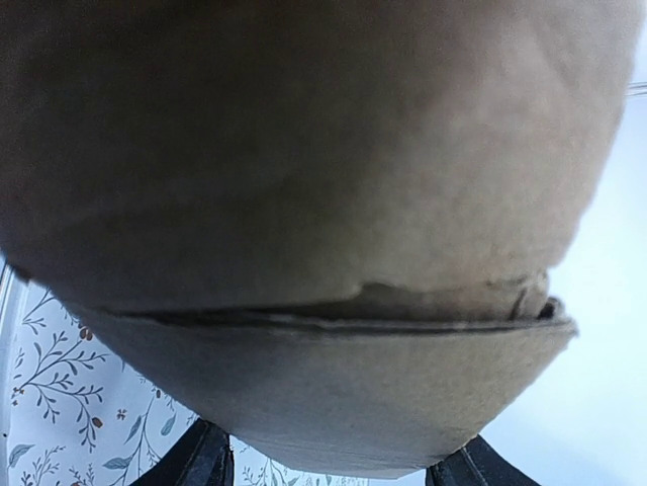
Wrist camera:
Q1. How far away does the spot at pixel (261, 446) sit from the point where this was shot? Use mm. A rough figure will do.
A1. From the viewpoint of this photo, the spot at pixel (261, 446) is 86 millimetres away.

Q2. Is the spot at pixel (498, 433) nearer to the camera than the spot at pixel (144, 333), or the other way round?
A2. Between the spot at pixel (144, 333) and the spot at pixel (498, 433), the one closer to the camera is the spot at pixel (144, 333).

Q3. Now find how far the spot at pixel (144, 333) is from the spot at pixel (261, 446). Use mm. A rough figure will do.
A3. The spot at pixel (261, 446) and the spot at pixel (144, 333) are 61 millimetres apart.

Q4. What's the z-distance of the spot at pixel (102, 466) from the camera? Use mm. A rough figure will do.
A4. Along the camera's viewing axis, the spot at pixel (102, 466) is 205 millimetres out.

